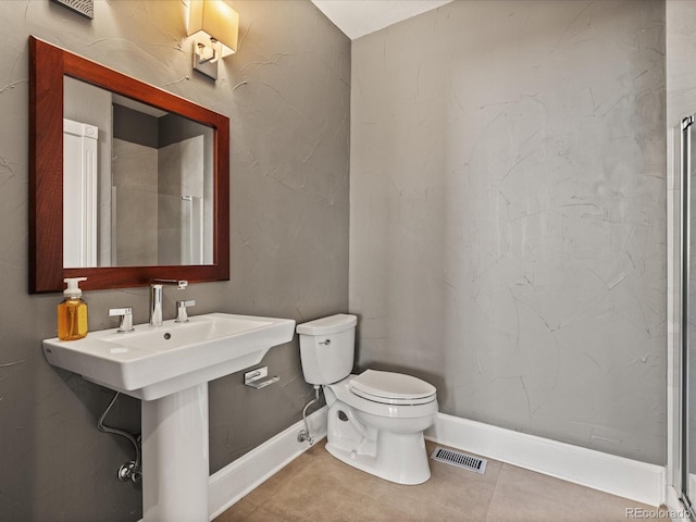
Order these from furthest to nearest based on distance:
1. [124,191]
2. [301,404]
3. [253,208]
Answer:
1. [301,404]
2. [253,208]
3. [124,191]

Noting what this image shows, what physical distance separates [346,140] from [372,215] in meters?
0.52

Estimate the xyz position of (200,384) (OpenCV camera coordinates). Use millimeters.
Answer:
(-467, 391, 1185)

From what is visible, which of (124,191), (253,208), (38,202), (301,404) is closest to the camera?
(38,202)

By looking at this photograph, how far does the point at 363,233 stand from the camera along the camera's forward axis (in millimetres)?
2439

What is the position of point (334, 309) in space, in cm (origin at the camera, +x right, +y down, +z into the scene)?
(-9, 30, 235)

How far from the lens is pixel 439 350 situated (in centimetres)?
218

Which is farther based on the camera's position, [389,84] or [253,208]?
[389,84]

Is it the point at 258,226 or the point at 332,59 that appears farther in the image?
the point at 332,59

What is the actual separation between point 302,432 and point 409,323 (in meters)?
0.87

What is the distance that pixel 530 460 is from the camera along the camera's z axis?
1.93 meters

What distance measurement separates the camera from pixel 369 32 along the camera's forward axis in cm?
241

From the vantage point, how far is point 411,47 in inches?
89.2

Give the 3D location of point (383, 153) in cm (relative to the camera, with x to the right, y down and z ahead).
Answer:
(22, -68, 236)

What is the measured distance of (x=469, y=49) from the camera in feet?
6.85

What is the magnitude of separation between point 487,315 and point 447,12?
174 cm

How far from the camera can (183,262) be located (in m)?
1.49

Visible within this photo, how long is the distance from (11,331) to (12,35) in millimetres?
812

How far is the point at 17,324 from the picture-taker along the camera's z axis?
41.0 inches

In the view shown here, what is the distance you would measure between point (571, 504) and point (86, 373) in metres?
1.97

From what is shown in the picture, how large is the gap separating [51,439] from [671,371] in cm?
234

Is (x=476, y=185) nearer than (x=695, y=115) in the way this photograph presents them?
No

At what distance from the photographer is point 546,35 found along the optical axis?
1890 mm
